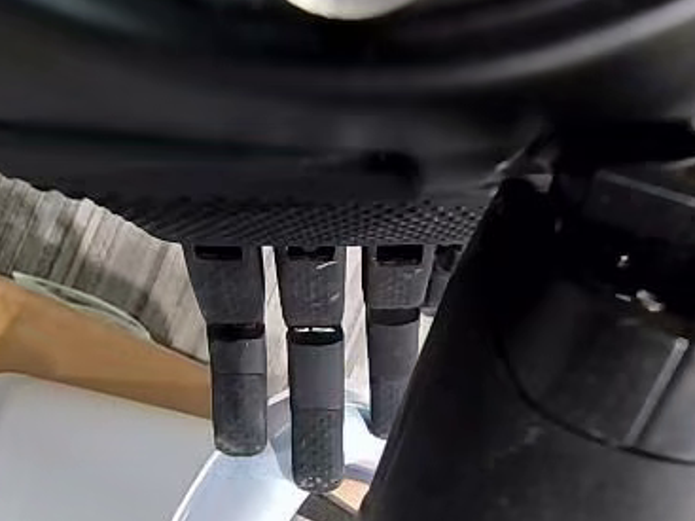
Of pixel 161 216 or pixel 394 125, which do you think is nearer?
pixel 394 125

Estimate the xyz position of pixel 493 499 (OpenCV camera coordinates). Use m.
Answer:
(0.019, 0.031, 0.071)

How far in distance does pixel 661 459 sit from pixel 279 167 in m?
0.055

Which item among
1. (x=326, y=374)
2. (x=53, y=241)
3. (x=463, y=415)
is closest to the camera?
(x=463, y=415)

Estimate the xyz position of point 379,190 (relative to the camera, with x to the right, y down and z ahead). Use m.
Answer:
(0.004, -0.008, 0.069)

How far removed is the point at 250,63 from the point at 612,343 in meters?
0.045

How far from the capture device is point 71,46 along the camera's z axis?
0.054 m

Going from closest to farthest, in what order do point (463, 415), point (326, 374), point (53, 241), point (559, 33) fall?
point (559, 33), point (463, 415), point (326, 374), point (53, 241)

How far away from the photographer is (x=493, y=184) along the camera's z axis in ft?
0.226

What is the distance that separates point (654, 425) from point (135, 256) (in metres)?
0.596

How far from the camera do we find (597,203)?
0.064 metres

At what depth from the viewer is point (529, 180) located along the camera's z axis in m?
0.069

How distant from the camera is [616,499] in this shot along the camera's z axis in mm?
66

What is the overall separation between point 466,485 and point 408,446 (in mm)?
11

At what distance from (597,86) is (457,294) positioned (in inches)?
1.15

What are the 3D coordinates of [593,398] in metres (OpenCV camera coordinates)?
(0.028, 0.015, 0.062)

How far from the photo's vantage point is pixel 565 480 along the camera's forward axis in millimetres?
67

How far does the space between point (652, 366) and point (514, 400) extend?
1.5 centimetres

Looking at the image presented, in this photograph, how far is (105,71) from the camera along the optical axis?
55 mm

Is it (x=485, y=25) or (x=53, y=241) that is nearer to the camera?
(x=485, y=25)

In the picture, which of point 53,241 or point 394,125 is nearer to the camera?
point 394,125

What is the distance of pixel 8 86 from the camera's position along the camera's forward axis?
0.056m

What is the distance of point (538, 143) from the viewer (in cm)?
6.1
